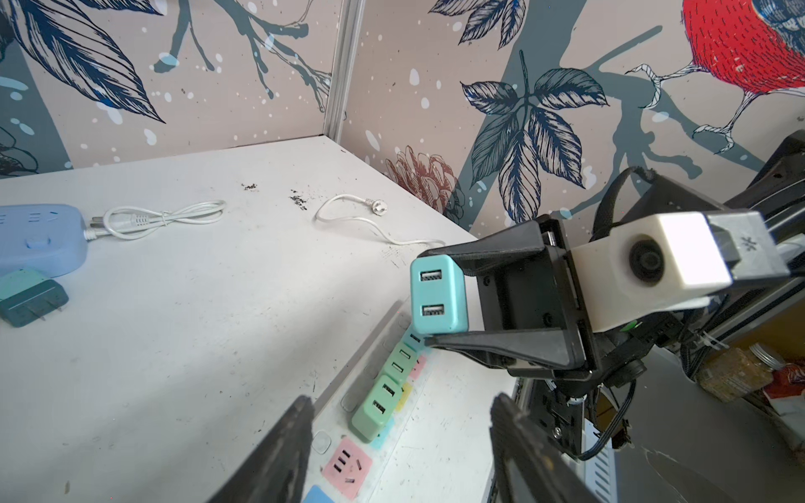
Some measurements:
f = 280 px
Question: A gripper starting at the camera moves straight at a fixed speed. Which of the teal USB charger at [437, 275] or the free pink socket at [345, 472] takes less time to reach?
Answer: the teal USB charger

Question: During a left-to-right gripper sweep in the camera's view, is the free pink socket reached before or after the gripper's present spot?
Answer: before

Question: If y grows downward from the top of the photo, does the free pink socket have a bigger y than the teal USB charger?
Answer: yes

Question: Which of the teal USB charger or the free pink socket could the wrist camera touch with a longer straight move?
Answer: the free pink socket

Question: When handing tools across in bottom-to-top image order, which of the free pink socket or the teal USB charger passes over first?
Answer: the free pink socket

